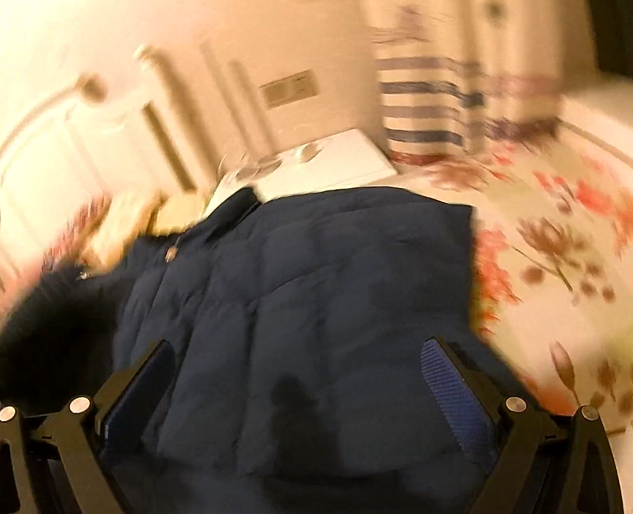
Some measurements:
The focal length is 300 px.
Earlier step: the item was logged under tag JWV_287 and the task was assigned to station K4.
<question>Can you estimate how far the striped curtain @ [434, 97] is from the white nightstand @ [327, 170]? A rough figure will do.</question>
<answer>roughly 0.35 meters</answer>
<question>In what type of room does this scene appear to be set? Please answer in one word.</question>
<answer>Bedroom</answer>
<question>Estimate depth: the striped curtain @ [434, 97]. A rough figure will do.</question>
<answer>roughly 0.61 meters</answer>
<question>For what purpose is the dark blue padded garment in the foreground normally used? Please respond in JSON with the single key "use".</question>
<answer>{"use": "keeping the wearer warm"}</answer>
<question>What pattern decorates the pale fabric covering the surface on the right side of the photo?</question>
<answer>A floral pattern</answer>
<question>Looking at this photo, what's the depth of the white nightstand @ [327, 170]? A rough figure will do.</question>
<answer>roughly 0.78 meters</answer>
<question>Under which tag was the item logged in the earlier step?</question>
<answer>The item was logged under tag JWV_287.</answer>
